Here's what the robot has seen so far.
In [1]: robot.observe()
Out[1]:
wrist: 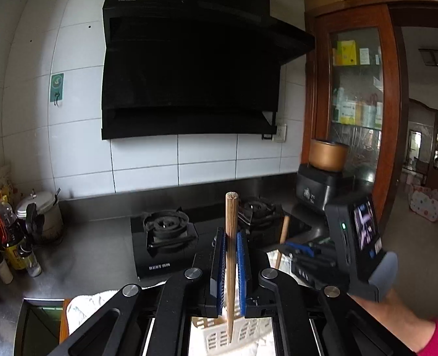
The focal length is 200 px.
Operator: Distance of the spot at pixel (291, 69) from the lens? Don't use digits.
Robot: One thousand one hundred twenty millimetres
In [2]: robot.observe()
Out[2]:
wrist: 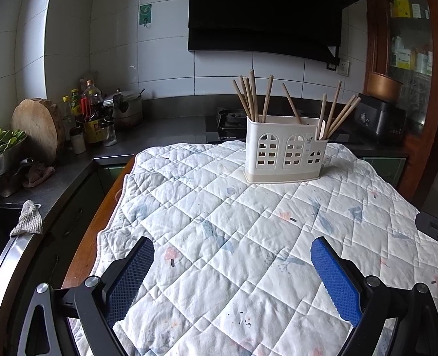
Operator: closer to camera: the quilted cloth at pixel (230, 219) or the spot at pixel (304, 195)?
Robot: The quilted cloth at pixel (230, 219)
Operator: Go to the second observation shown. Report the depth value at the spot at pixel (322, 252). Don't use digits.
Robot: Ninety-one millimetres
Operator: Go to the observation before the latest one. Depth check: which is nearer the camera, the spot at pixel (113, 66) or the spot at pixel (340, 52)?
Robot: The spot at pixel (113, 66)
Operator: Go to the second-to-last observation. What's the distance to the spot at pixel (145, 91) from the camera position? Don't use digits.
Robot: Seven hundred fifty-three millimetres
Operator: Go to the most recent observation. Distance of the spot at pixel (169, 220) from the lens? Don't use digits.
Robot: Three hundred fifty-six millimetres
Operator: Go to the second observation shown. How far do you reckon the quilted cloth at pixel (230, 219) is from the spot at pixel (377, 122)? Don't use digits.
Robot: Nine hundred eighty-nine millimetres
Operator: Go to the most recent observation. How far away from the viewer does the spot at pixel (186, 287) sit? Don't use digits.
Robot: Two hundred thirty-nine millimetres
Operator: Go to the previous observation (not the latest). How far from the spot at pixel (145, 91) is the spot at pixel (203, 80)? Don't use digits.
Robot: Two hundred sixty-four millimetres
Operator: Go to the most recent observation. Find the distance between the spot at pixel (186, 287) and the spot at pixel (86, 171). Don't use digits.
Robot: Five hundred ninety-nine millimetres
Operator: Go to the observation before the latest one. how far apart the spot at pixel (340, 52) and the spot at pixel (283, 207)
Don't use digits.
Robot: One thousand eighty-two millimetres
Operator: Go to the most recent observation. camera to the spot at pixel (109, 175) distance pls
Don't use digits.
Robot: Seven hundred twelve millimetres
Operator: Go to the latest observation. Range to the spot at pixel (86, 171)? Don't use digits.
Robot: Six hundred fourteen millimetres
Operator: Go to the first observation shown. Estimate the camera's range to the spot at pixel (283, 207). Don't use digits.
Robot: One thousand forty-five millimetres
